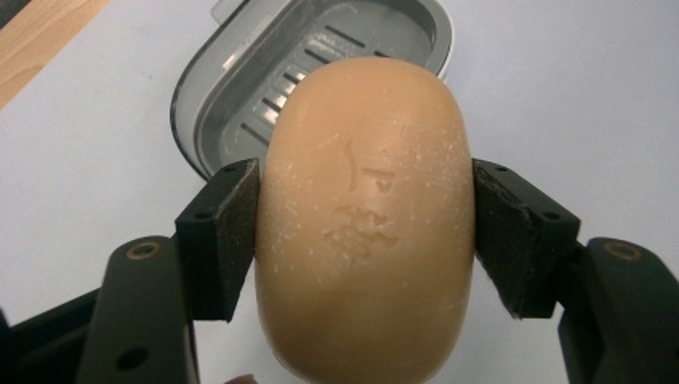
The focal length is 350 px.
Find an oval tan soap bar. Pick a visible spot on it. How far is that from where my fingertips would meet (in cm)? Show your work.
Where the fingertips would meet: at (355, 177), depth ~ 10.8 cm
Oval tan soap bar: at (364, 256), depth ~ 7.8 cm
Forward = object depth - fingertip depth = 7.8 - 10.8 = -3.0 cm
Right of the fingertips ~ 0.1 cm
Down from the fingertips ~ 1.9 cm
Total distance = sqrt(forward**2 + right**2 + down**2) = sqrt((-3.0)**2 + 0.1**2 + 1.9**2) = 3.6 cm
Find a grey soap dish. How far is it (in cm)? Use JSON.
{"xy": [388, 32], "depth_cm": 17.0}
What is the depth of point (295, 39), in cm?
17.0
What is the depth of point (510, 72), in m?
0.199
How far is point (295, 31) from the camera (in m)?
0.168
